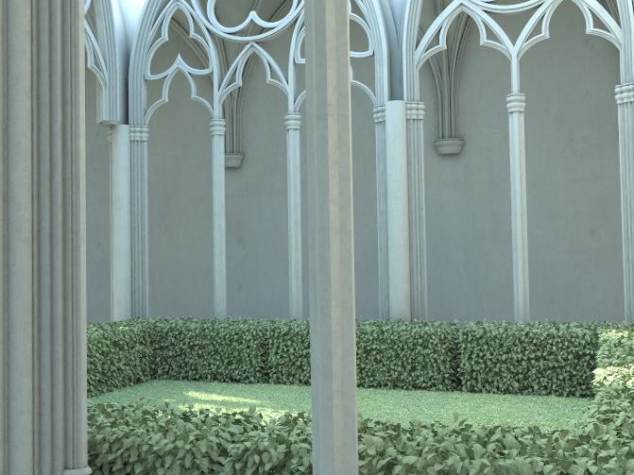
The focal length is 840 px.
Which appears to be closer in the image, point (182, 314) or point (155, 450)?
point (155, 450)

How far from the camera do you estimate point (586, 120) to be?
609 inches

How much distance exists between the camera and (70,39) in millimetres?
4186

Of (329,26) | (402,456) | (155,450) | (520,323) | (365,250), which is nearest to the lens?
(329,26)

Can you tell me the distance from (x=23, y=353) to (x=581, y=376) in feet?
26.4

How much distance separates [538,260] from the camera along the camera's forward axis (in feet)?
51.5

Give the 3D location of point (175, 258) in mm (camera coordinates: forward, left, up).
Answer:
(18171, 3094, -453)

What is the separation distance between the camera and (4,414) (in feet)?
13.2

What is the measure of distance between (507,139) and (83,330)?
1288 centimetres

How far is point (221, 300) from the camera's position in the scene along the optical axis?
1318cm

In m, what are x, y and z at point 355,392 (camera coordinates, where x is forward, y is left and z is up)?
(3.71, -0.17, -0.68)

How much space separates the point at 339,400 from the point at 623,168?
28.7 feet

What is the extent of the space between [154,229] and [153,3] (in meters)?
6.06

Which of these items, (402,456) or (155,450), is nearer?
(402,456)

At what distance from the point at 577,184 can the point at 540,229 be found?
3.44ft

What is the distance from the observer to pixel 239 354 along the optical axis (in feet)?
39.6

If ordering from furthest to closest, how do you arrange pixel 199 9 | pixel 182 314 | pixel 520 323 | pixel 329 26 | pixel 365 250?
pixel 182 314, pixel 365 250, pixel 199 9, pixel 520 323, pixel 329 26

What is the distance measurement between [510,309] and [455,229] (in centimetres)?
181

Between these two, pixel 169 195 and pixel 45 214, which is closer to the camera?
pixel 45 214

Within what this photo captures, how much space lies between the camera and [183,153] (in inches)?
714

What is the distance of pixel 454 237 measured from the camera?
53.2 ft

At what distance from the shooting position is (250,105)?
17646 millimetres

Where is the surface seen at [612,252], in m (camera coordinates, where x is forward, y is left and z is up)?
(15.28, -5.29, -0.27)
